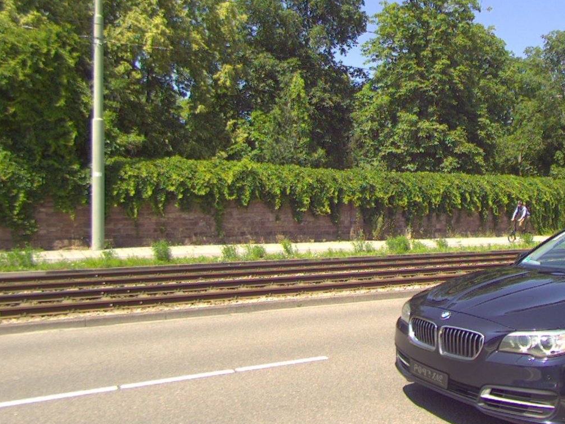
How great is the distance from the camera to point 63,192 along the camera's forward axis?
62.9ft

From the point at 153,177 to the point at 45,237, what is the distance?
3.75 m

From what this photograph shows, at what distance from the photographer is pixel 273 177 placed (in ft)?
71.1

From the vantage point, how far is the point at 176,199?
2056 cm

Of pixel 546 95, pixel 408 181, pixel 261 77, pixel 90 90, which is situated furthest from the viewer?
pixel 546 95

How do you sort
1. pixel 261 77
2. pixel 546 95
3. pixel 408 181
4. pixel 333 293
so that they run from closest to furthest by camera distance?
pixel 333 293 → pixel 408 181 → pixel 261 77 → pixel 546 95

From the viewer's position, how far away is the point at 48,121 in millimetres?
18846

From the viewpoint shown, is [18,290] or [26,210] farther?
[26,210]

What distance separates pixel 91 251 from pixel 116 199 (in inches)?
113

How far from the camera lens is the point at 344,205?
2332 cm

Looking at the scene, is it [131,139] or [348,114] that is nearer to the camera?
[131,139]

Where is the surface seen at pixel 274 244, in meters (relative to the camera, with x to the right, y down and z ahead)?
(-0.21, 1.09, 19.91)

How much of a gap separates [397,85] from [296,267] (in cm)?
1777

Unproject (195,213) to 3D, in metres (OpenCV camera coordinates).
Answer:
(-3.08, 0.04, 20.94)

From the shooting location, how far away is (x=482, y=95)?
33.5 meters

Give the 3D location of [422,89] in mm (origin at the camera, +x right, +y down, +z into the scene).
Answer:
(7284, -6159, 28205)

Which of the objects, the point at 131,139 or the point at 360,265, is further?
the point at 131,139

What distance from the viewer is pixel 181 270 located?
46.7 feet

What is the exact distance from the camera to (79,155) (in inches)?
796

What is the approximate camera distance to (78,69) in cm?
2163

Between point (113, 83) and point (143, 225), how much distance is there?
19.2 ft

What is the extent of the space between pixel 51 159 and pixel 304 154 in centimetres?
972

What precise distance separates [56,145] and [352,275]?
11.4 metres
